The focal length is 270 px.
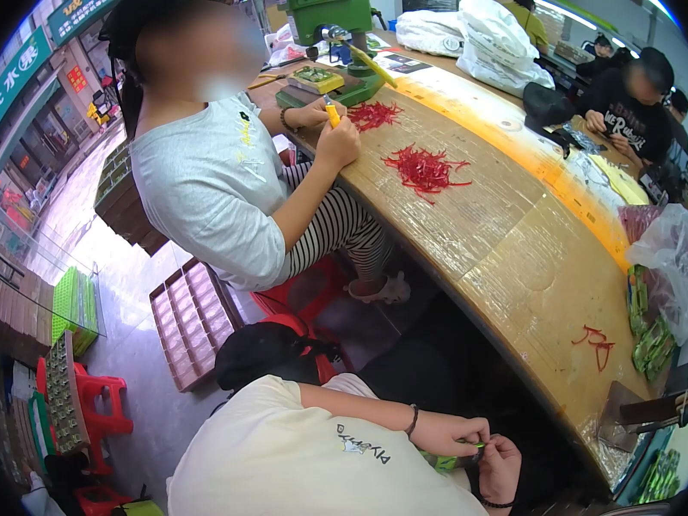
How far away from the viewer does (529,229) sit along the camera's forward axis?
1.219 ft

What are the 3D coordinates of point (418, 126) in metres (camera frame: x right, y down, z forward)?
(0.168, -0.300, 0.533)

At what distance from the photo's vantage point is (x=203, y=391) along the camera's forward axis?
108.4 cm

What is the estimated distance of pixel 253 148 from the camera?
442 millimetres

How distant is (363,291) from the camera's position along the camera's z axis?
0.955m

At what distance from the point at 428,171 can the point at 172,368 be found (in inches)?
58.03

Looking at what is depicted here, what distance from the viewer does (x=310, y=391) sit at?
349mm

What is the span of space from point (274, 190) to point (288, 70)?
68.0 centimetres

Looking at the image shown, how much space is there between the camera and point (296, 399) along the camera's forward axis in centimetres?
33.1

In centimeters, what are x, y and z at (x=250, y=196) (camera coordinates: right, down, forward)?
(-16.5, -10.9, 44.0)

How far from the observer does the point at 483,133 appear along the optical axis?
50.3 cm

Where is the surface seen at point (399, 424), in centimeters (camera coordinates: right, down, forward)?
(7.4, 22.7, 30.3)

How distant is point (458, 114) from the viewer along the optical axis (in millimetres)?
545

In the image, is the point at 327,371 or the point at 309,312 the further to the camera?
the point at 309,312

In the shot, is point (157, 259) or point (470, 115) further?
point (157, 259)

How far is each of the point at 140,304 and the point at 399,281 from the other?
1.727 metres

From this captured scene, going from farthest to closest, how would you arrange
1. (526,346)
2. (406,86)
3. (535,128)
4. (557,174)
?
1. (406,86)
2. (535,128)
3. (557,174)
4. (526,346)

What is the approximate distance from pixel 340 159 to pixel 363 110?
222 millimetres

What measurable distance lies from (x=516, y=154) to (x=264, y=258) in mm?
570

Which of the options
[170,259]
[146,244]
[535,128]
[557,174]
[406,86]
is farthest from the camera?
[170,259]

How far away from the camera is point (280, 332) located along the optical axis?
69.1 centimetres

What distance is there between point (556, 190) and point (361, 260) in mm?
587

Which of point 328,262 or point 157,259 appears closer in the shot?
point 328,262
